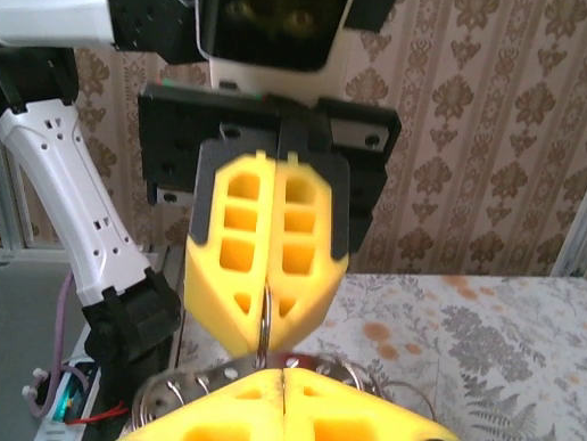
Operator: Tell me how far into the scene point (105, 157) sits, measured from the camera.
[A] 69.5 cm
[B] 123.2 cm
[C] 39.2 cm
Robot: A
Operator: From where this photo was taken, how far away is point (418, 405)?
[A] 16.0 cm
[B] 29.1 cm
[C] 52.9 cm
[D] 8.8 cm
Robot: C
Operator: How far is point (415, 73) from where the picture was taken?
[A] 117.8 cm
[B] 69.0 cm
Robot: B
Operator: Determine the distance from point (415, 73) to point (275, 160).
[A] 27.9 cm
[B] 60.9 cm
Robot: B
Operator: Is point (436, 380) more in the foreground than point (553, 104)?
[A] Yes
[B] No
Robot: A
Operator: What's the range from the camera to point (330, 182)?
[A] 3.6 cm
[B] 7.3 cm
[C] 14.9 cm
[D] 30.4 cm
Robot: C
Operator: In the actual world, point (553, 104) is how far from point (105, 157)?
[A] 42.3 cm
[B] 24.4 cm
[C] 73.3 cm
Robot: C
